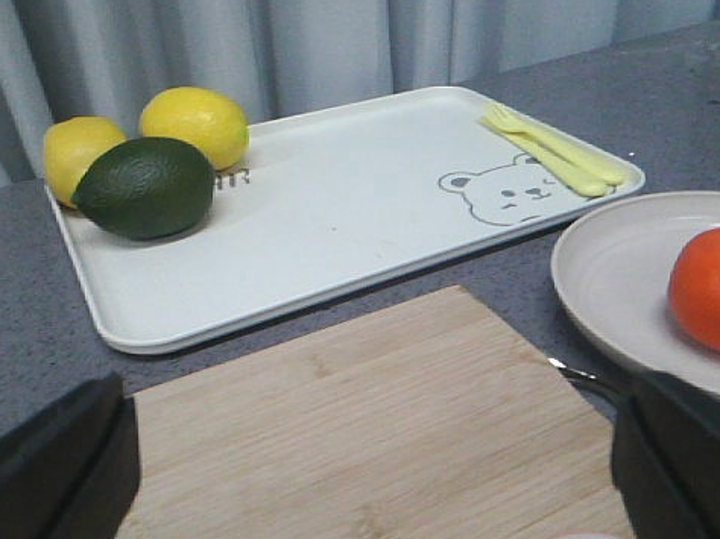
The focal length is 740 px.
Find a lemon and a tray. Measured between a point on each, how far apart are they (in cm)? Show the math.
Lemon: at (199, 116), depth ≈ 54.1 cm
Tray: at (359, 195), depth ≈ 54.0 cm
Gap across the image ≈ 12.9 cm
Depth gap = 54.1 - 54.0 = 0.1 cm
Straight-line distance = sqrt(gap across the image^2 + depth gap^2) = sqrt(12.9^2 + 0.1^2) = 12.9 cm
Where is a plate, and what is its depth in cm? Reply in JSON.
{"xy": [614, 258], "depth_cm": 44.3}
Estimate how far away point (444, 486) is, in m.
0.290
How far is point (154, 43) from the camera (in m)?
0.646
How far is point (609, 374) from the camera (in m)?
0.366
